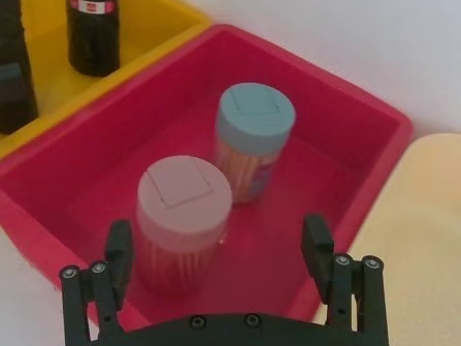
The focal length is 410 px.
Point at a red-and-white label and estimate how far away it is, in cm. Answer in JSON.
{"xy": [87, 6], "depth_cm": 32.5}
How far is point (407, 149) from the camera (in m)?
0.262
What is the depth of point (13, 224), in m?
0.202
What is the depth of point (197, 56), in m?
0.327
